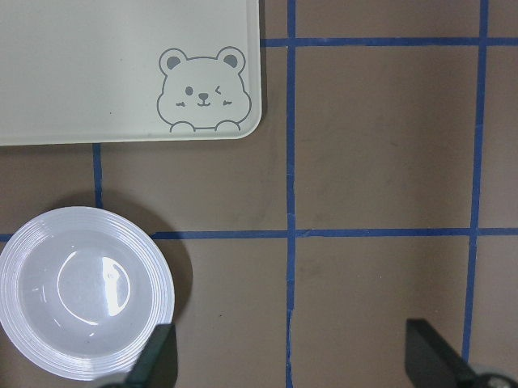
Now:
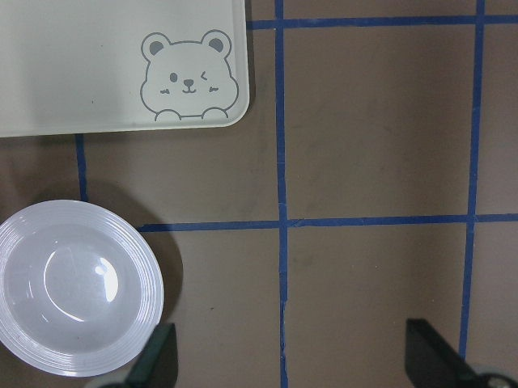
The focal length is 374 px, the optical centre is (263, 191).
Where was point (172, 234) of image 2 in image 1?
[184, 241]
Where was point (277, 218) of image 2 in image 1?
[285, 228]
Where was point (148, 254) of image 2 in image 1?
[160, 260]
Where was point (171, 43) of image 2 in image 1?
[187, 58]
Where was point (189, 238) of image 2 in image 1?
[200, 246]
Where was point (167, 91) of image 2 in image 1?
[183, 104]
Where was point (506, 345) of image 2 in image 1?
[507, 357]
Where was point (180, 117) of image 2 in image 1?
[195, 129]
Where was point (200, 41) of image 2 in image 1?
[215, 57]
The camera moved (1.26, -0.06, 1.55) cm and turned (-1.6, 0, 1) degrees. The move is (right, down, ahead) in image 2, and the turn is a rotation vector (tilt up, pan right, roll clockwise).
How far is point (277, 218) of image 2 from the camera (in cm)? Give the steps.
In image 1: (285, 228)
Lens distortion: small
Without the rotation = (285, 228) rotated by (1.6, 0, -1) degrees = (285, 217)
Parallax in x = 285 − 277 = 8 px, too small to triangulate
Depth by eye ≈ 47.0 cm
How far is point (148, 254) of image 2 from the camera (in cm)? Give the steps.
In image 1: (160, 260)
Lens distortion: small
Without the rotation = (160, 260) rotated by (1.6, 0, -1) degrees = (162, 251)
Parallax in x = 162 − 148 = 14 px
Pixels from centre = 162 − 263 = -101 px
Depth = (focal length × move right − pixels from centre × move ahead) ÷ parallax = (374 × 1.26 − (-101) × 1.55) ÷ 14 = (471.24 − (-156.55)) ÷ 14 = 627.79 ÷ 14 = 44.8 cm
